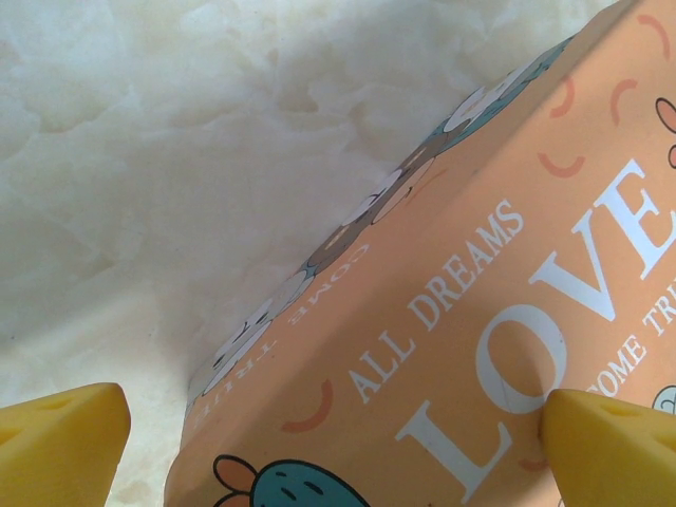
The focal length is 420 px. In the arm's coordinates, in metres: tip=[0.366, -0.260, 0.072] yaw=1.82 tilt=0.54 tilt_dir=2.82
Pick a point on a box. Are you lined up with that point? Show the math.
Box: at (503, 274)
Going straight down, the gripper lands at: (334, 408)
Offset right in the image ≈ 0.033 m
Offset up in the image ≈ 0.031 m
Image right, in the arm's axes = (cos(yaw), sin(yaw)) = (cos(1.82), sin(1.82)) = (-0.247, 0.969)
Image up, in the arm's axes = (-sin(yaw), cos(yaw)) = (-0.969, -0.247)
Move = offset right · image right + offset up · image up = 0.033 · (-0.247, 0.969) + 0.031 · (-0.969, -0.247) = (-0.038, 0.024) m
Goal = tip + move = (0.366, -0.260) + (-0.038, 0.024) = (0.328, -0.236) m
Distance to move = √((-0.038)² + 0.024²) = 0.045 m
Lined up (within 0.02 m)? 0.045 ≥ 0.02, so no
